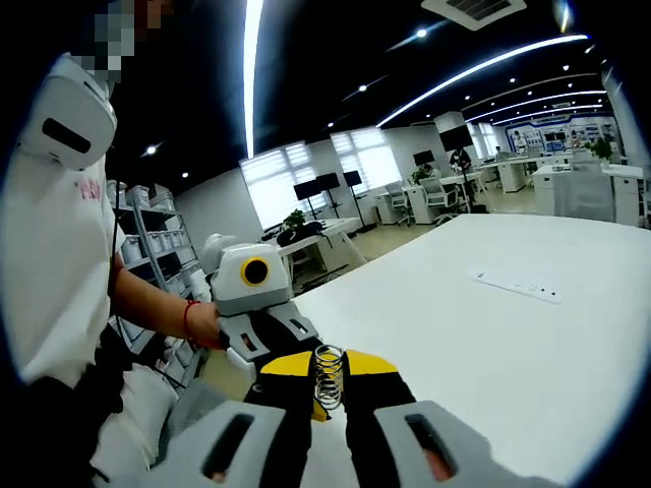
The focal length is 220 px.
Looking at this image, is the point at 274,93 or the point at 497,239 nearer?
the point at 497,239

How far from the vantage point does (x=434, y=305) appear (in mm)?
475

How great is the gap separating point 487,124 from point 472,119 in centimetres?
100.1

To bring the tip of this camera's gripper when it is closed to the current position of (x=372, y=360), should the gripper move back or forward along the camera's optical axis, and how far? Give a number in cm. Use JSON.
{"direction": "back", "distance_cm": 3.3}

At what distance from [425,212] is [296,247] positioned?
8.689 feet

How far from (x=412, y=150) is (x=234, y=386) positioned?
21.267ft

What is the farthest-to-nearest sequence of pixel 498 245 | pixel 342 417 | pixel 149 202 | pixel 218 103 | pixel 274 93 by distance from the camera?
pixel 274 93, pixel 218 103, pixel 149 202, pixel 498 245, pixel 342 417

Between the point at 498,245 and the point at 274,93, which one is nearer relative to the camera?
the point at 498,245

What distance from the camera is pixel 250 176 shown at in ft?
14.23

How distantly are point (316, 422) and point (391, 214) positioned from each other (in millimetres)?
4759

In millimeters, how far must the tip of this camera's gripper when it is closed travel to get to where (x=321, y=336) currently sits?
438

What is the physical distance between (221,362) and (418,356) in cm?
214.8

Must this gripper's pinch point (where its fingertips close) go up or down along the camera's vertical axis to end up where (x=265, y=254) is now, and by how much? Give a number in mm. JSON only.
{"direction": "up", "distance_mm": 59}

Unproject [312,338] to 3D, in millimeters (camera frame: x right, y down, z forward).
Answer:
(-15, 77, 180)

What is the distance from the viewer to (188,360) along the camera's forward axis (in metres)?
1.55

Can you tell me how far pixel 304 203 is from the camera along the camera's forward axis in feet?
15.57

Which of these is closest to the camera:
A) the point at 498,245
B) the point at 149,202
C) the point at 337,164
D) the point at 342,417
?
the point at 342,417

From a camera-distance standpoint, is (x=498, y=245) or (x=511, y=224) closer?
(x=498, y=245)

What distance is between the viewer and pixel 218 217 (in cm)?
420.2

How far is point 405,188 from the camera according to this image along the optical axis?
3.94 metres

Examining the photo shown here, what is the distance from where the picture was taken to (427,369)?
0.31 m

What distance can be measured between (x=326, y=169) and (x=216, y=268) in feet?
16.43

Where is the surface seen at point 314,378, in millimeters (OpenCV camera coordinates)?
(-7, 64, 94)

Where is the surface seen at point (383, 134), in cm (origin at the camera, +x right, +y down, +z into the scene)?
(149.3, -322.1, 513.7)

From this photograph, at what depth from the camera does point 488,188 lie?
4.84 meters

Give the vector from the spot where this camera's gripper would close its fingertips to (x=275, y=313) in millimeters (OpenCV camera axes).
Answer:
(-59, 1, 81)

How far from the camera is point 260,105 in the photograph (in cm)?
279.7
